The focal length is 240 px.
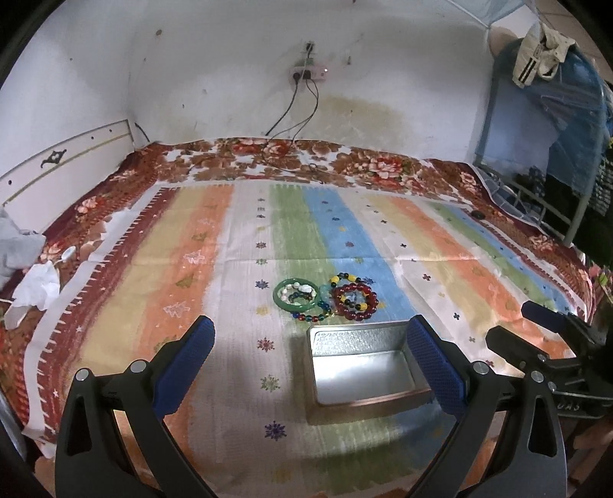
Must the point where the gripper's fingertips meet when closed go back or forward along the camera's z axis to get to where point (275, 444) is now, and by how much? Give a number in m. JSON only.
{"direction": "forward", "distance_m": 0.048}

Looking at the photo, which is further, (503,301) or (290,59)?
(290,59)

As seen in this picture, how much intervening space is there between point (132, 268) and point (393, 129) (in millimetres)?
1329

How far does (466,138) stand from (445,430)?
5.323 ft

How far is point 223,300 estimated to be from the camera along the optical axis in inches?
13.21

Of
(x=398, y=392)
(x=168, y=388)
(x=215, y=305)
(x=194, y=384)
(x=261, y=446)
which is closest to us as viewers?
(x=168, y=388)

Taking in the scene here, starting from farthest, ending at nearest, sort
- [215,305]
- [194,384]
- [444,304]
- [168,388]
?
[444,304] > [215,305] > [194,384] > [168,388]

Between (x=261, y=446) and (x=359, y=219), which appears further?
(x=359, y=219)

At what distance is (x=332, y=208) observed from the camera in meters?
0.668

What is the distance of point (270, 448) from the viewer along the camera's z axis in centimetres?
17.4

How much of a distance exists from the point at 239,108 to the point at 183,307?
1071mm

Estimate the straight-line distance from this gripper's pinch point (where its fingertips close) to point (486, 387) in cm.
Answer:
9.9

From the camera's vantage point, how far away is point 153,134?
0.964 metres

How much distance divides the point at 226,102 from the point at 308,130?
1.501 feet

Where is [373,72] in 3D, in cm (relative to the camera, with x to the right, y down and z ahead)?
(32.8, -93.9, 93.3)

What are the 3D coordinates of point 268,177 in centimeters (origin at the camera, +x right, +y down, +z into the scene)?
(-15.3, -27.7, 82.1)

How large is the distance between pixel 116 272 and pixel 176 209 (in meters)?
0.273

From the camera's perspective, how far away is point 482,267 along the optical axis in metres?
0.515

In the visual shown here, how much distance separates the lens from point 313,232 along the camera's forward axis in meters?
0.539

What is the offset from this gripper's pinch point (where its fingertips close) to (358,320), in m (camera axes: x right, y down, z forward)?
(0.074, 0.069, 0.218)

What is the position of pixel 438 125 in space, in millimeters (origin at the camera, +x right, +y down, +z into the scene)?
(772, -771, 1120)

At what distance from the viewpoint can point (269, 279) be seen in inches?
15.57

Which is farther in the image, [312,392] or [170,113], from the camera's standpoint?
[170,113]

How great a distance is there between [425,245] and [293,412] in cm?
51.1

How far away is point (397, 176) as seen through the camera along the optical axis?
1.036 meters

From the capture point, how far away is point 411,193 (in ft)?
3.078

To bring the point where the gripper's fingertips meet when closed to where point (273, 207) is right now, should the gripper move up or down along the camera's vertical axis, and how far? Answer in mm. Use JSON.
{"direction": "up", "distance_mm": 157}
